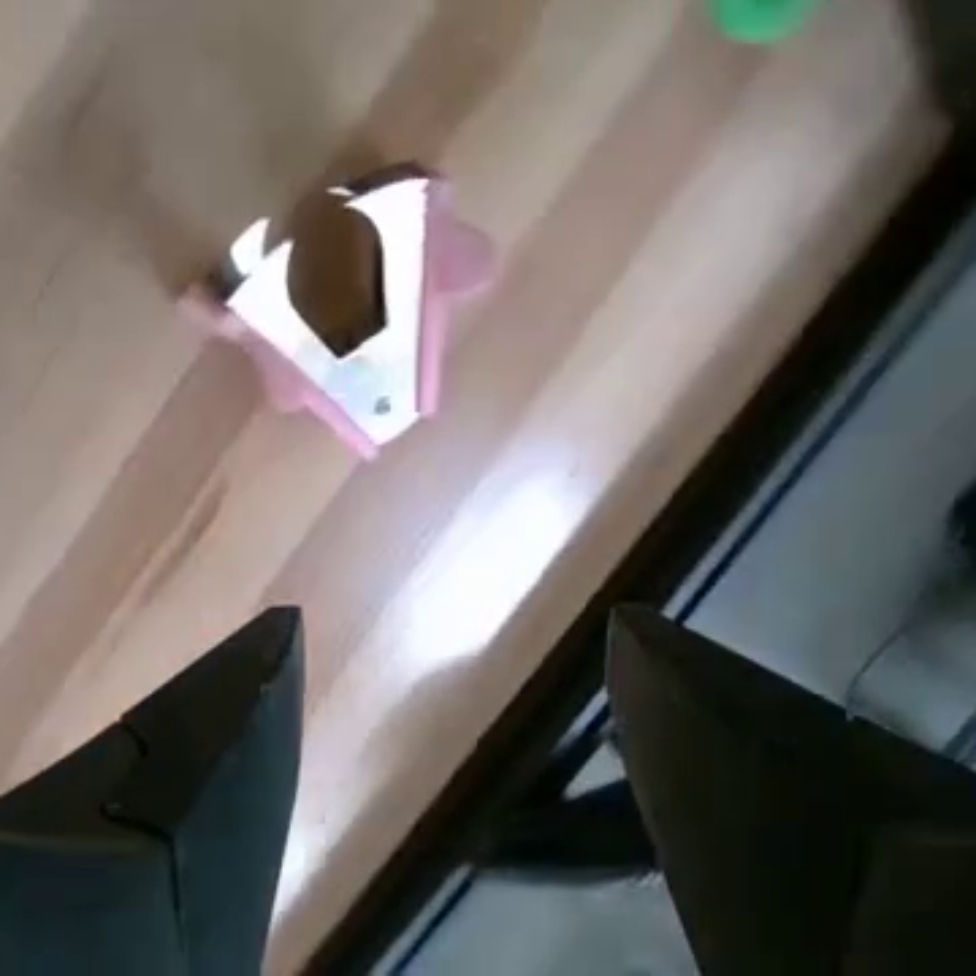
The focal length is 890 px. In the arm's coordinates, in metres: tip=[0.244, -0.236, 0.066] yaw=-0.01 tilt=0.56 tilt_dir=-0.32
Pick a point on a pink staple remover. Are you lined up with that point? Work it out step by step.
Pink staple remover: at (372, 389)
Where the gripper would land: (231, 416)
Offset right in the picture ≈ 0.023 m
Offset up in the picture ≈ 0.004 m
Picture right, in the arm's axes = (cos(yaw), sin(yaw)) = (cos(-0.01), sin(-0.01)) = (1.000, -0.010)
Picture up, in the arm's axes = (-sin(yaw), cos(yaw)) = (0.010, 1.000)
Move = offset right × picture right + offset up × picture up = 0.023 × (1.000, -0.010) + 0.004 × (0.010, 1.000) = (0.023, 0.004) m
Goal = tip + move = (0.244, -0.236) + (0.023, 0.004) = (0.267, -0.232) m
Distance to move = √(0.023² + 0.004²) = 0.023 m
Lined up (within 0.02 m)? 0.023 ≥ 0.02, so no
